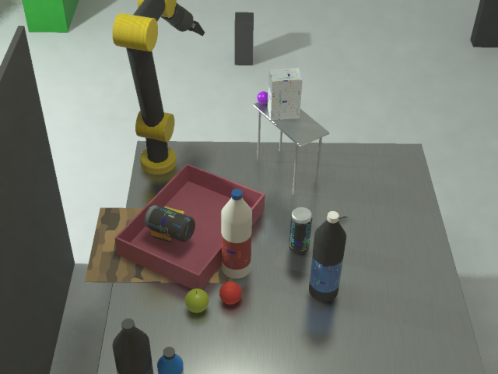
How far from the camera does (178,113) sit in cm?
396.7

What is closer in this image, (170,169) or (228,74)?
(170,169)

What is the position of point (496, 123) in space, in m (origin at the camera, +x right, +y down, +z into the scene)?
(1.324, -0.339, 3.945)

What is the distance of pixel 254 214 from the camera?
2368mm

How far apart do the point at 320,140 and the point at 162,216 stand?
22.78 inches

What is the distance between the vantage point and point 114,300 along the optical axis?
2153mm

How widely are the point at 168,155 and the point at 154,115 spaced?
221 mm

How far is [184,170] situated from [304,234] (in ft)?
1.630

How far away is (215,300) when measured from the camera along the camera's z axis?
7.082 feet

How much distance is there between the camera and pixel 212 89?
413.9cm

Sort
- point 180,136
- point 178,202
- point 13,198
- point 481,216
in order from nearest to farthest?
point 13,198 → point 178,202 → point 481,216 → point 180,136

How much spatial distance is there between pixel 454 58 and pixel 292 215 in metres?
2.605

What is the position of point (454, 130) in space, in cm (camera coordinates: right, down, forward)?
(108.1, -29.8, 389.4)

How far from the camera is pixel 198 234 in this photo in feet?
7.704

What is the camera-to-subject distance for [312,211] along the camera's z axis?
244.0 cm

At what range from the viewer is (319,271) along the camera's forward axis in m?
2.084

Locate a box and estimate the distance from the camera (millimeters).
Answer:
(284, 93), 2352 millimeters

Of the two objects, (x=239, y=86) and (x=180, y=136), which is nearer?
(x=180, y=136)
